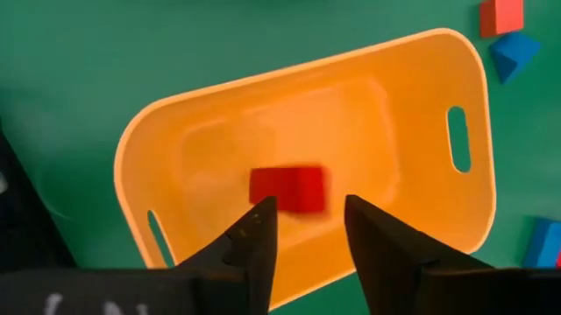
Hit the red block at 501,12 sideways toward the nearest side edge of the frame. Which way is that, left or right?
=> Right
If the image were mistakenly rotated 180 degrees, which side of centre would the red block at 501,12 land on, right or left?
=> Left
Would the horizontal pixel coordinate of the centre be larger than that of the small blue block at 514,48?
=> No
